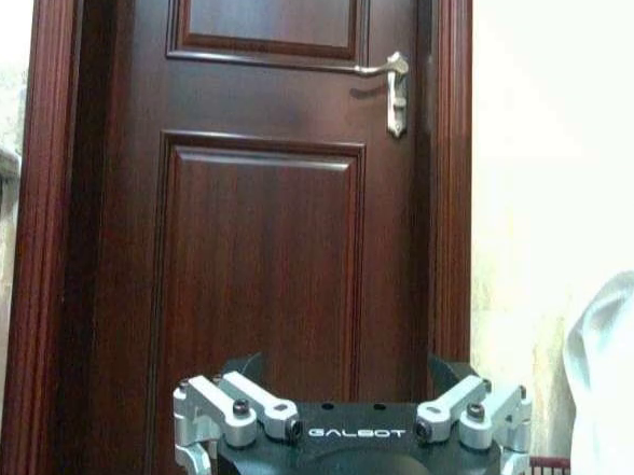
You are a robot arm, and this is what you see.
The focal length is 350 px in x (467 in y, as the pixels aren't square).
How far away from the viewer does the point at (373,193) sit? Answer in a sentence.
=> The distance between the lens and the point at (373,193) is 78.3 cm.
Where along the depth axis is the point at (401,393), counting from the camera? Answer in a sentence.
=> The point at (401,393) sits 73.7 cm from the camera.
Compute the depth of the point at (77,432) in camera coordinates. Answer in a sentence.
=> From the lens, the point at (77,432) is about 68.5 cm away.
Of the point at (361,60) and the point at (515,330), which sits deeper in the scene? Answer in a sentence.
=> Of the point at (361,60) and the point at (515,330), the one farther from the camera is the point at (361,60).
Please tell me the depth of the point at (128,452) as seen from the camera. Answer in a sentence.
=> Judging by eye, the point at (128,452) is 72.0 cm from the camera.
